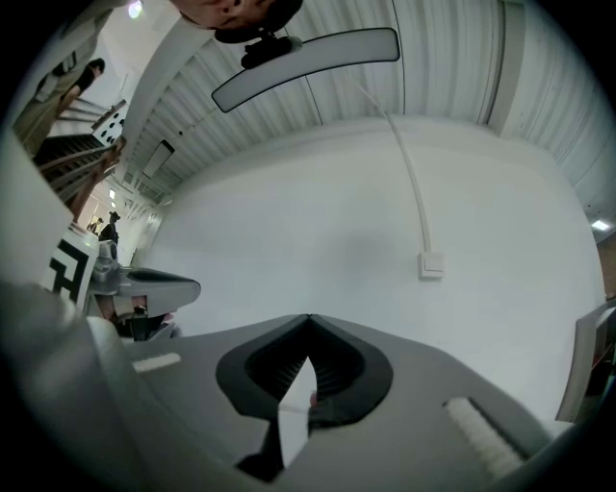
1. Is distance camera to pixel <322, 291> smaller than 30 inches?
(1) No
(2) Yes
2
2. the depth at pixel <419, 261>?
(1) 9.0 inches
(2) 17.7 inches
2
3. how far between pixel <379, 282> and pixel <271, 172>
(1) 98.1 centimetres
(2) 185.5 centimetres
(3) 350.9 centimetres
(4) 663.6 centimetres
1
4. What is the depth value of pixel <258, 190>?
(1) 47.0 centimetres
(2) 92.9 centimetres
2
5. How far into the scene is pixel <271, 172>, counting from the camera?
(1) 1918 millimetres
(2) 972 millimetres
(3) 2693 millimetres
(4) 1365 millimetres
2
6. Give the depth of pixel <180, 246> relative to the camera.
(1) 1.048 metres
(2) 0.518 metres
1
